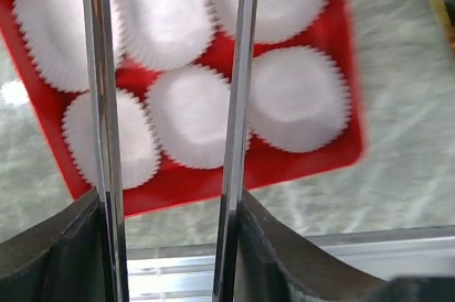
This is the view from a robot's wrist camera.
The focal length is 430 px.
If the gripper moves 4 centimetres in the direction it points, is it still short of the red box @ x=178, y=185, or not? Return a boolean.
True
